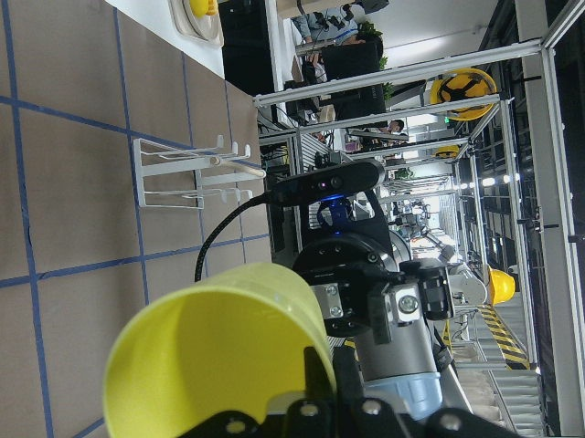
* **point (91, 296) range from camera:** 26 in
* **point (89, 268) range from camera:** 26 in
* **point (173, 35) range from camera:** 44 in
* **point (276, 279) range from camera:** 7 in
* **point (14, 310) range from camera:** 21 in
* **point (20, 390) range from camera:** 21 in
